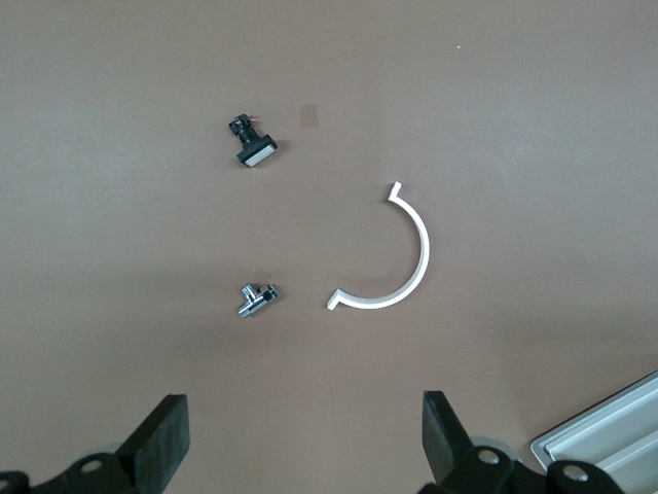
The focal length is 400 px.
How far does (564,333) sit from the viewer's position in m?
0.557

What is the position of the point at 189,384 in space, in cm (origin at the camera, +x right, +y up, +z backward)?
(-21.0, -19.5, -58.3)

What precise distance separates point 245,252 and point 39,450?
1.461 feet

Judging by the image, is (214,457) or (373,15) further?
(214,457)

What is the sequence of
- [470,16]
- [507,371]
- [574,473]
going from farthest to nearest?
[507,371] → [470,16] → [574,473]

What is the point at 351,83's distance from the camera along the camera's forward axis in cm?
52.4

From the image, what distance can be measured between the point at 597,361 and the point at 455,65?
456 mm

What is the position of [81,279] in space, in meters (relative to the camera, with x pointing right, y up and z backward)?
(-0.360, -0.040, -0.569)

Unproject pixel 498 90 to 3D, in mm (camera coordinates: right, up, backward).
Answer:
(218, 212, -519)

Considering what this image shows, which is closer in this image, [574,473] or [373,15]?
[574,473]

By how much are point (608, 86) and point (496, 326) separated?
1.140 ft

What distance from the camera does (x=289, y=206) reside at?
0.546m

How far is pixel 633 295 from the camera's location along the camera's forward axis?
547 millimetres

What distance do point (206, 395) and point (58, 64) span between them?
1.647 feet

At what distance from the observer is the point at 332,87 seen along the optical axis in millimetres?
525

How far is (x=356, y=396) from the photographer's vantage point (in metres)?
0.578

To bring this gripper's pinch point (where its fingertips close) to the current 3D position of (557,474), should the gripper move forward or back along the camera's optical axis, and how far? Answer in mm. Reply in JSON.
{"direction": "back", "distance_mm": 69}

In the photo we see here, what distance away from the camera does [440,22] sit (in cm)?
51.1

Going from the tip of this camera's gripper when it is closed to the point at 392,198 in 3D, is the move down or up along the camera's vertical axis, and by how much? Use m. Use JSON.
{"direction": "up", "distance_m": 0.133}

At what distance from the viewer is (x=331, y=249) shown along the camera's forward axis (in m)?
0.552

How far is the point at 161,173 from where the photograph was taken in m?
0.546

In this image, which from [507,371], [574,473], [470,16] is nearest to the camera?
[574,473]

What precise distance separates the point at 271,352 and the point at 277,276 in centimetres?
11.2

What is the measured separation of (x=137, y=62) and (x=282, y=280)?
1.153 ft

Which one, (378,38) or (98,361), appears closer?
(378,38)

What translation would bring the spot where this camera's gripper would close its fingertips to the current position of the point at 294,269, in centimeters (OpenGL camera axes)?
(-4.2, 3.8, -39.3)

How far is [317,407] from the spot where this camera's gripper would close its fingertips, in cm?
44.9
